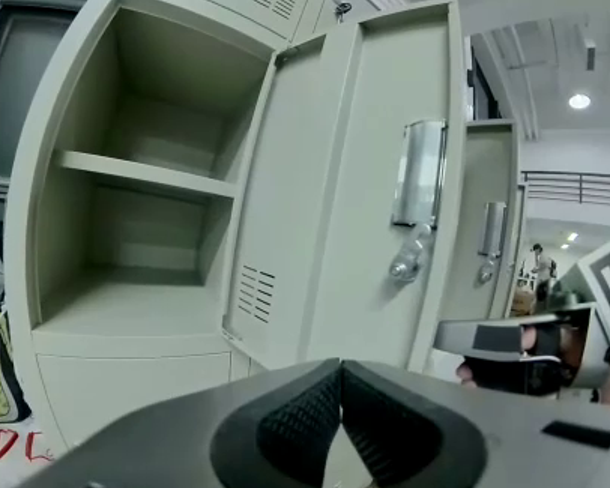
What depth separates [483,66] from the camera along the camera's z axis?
9.739 feet

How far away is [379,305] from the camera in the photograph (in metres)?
0.169

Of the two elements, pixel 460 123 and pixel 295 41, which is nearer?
pixel 460 123

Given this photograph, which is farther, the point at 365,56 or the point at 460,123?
the point at 365,56

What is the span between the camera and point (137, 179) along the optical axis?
0.264 metres

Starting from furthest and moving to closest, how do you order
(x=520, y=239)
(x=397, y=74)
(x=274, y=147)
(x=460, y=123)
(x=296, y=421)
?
1. (x=520, y=239)
2. (x=274, y=147)
3. (x=397, y=74)
4. (x=460, y=123)
5. (x=296, y=421)

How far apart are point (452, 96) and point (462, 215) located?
0.266m

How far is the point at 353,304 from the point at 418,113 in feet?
0.560

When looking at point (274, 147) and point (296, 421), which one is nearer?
point (296, 421)

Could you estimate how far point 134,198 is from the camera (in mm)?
532

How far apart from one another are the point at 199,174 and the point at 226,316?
1.546 feet

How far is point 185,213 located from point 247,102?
34.1 centimetres

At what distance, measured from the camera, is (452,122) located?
0.135 meters

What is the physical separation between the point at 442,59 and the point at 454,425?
0.811 ft

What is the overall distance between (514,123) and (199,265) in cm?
75.6

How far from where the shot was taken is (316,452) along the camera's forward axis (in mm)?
74

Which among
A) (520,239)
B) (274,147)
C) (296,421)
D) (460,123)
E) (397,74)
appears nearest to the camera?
(296,421)

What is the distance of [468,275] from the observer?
322 mm

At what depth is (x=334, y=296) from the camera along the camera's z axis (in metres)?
0.200

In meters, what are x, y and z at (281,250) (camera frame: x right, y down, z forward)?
(-0.025, 0.006, 0.244)

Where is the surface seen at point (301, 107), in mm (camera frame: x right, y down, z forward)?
(-8, -162, 248)

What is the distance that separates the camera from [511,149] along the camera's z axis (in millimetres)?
276

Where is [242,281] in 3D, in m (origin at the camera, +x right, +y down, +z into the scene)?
(-0.082, 0.049, 0.296)
